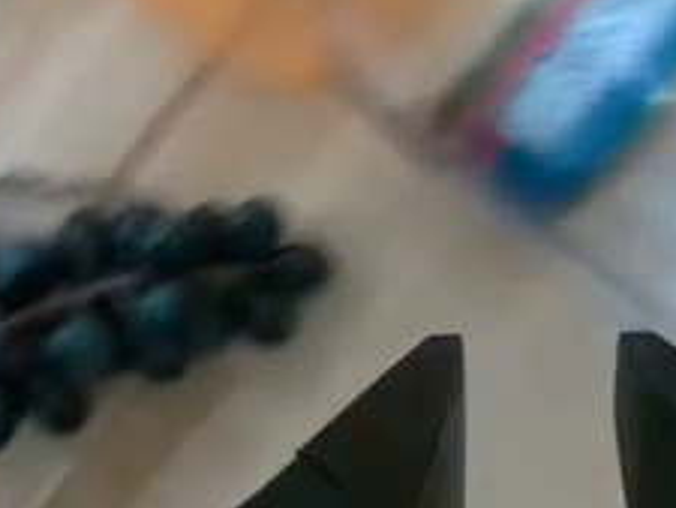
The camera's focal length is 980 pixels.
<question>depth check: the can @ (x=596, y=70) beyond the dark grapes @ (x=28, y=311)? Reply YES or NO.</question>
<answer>NO</answer>
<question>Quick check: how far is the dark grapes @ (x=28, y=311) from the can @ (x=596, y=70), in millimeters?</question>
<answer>176 millimeters</answer>
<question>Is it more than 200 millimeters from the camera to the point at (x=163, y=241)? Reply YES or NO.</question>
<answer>YES</answer>
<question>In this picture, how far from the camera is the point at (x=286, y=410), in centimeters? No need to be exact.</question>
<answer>Roughly 31 centimeters from the viewpoint.</answer>
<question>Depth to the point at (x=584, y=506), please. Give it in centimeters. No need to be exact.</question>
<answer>Roughly 29 centimeters.</answer>
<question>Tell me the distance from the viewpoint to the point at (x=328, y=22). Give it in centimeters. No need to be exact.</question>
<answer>Depth: 32 centimeters.</answer>
